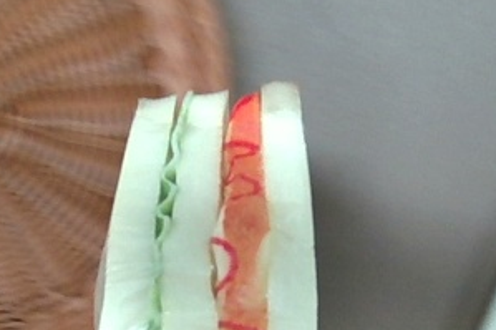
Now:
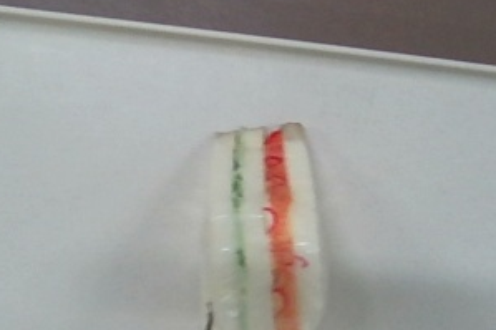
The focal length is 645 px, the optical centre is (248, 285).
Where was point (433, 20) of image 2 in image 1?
out of view
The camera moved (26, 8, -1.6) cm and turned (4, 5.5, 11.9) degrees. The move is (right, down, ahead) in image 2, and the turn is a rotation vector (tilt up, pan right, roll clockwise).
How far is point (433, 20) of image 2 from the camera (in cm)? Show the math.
In image 1: out of view, so can't triangulate
Depth ≈ 32.6 cm
